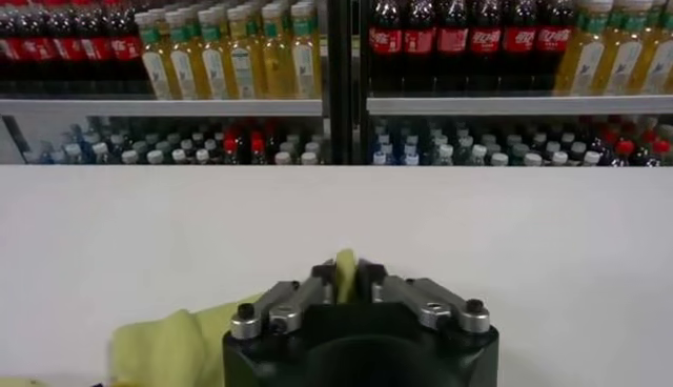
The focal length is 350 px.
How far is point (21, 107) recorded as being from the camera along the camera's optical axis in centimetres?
86.3

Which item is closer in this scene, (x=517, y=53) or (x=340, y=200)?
(x=340, y=200)

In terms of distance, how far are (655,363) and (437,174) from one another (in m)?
0.208

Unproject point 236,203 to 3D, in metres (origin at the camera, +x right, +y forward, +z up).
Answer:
(-0.091, 0.303, -0.005)

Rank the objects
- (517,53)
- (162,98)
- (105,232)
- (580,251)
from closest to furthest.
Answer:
(580,251)
(105,232)
(517,53)
(162,98)

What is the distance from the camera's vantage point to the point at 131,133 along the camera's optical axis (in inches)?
42.70

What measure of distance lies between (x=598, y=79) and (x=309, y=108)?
65.1cm

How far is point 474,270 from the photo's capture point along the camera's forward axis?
228mm

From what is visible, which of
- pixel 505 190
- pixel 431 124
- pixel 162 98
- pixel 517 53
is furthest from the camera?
pixel 431 124

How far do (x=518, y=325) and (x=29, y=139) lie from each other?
139.3 cm

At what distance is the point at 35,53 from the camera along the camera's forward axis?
0.836 m

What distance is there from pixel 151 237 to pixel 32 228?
10.5 centimetres

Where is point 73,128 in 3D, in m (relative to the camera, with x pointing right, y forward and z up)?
(-0.859, 1.110, 0.221)

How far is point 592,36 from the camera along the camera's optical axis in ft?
2.385

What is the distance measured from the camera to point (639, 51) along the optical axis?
28.72 inches

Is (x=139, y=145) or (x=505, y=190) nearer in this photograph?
(x=505, y=190)

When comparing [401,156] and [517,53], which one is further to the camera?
[401,156]

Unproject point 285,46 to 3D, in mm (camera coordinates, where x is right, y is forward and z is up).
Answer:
(-126, 796, 345)

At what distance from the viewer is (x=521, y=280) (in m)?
0.220

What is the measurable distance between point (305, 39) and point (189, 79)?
29.8cm

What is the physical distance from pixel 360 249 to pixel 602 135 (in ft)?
3.274

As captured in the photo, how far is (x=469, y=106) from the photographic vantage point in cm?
78.6

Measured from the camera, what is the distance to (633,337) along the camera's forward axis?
0.602 ft
